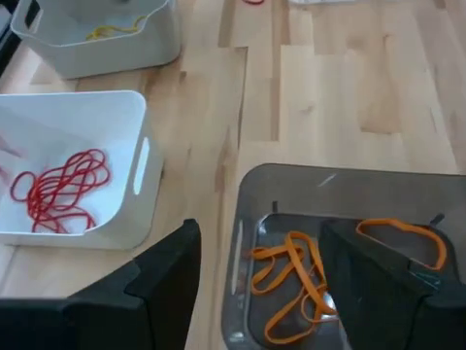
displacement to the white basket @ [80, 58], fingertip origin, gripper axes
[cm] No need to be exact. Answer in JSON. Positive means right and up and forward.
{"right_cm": -21, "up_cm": 6, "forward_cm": 33}
